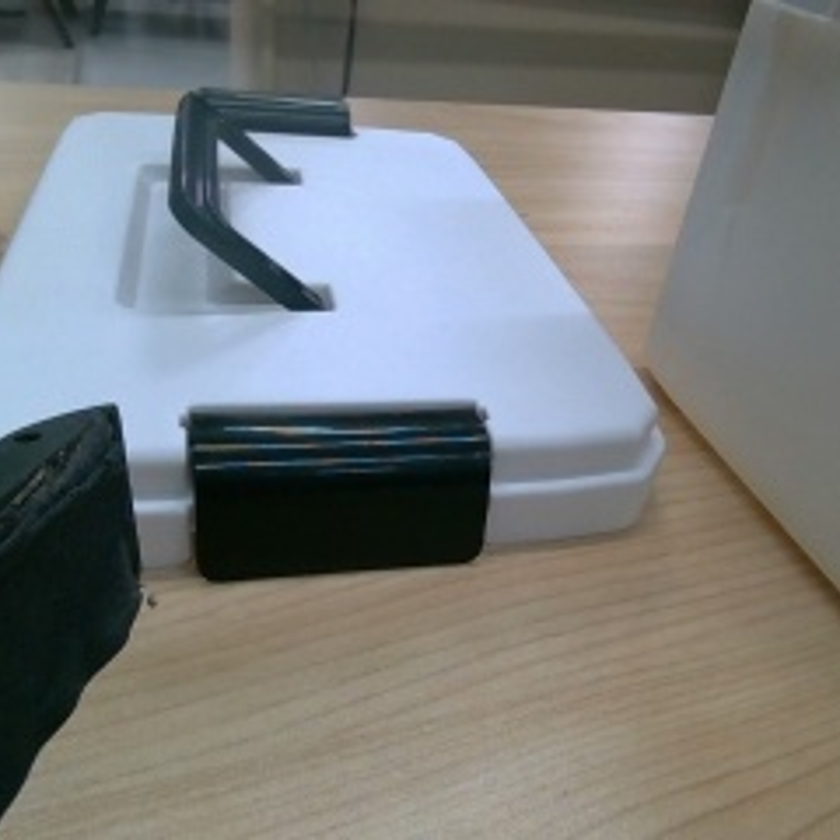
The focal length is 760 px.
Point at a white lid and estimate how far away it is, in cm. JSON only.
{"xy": [390, 264], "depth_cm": 24.2}
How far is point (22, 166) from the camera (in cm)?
33.3
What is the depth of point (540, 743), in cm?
14.8
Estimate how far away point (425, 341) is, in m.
0.207
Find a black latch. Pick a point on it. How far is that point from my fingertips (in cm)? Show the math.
Where the fingertips would meet: at (495, 470), depth ≈ 11.4 cm
Black latch: at (337, 488), depth ≈ 16.7 cm
Ahead = object depth - fingertip depth = 16.7 - 11.4 = 5.3 cm
Right of the fingertips ≈ -3.0 cm
Down from the fingertips ≈ 0.7 cm
Total distance = √(ahead² + right² + down²) = √(5.3² + (-3.0)² + 0.7²) = 6.1 cm
